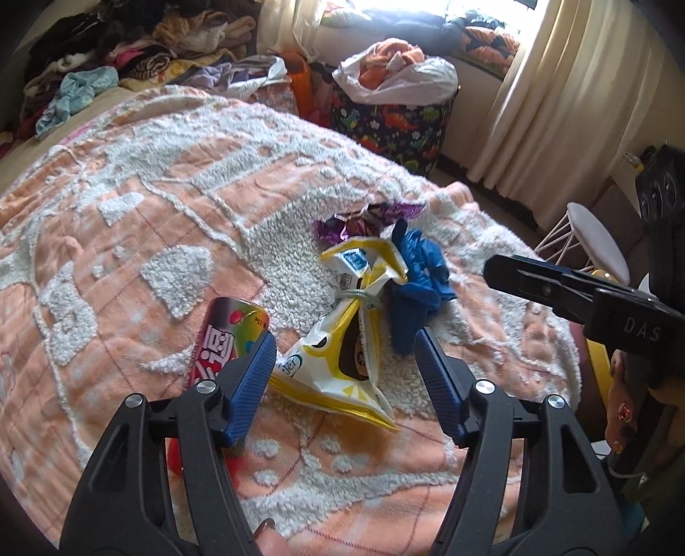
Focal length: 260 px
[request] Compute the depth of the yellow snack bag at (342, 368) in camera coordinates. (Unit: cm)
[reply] The camera is 13.1 cm from the yellow snack bag at (342, 368).
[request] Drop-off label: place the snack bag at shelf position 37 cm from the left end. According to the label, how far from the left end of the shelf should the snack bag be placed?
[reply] It should be placed 37 cm from the left end.
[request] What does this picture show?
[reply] A black gripper reaches over a bed with a fluffy patterned blanket, where a can, a snack bag and crumpled items lie, with piles of clothes and curtains behind.
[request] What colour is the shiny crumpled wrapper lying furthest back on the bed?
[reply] The shiny crumpled wrapper is purple.
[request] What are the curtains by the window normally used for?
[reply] Curtains are normally used to block light and give privacy.
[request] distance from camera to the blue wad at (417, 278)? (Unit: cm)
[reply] About 14.9 cm from the camera.
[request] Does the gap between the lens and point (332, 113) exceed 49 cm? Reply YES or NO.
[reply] YES
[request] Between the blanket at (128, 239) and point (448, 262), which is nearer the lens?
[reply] It's the blanket at (128, 239).
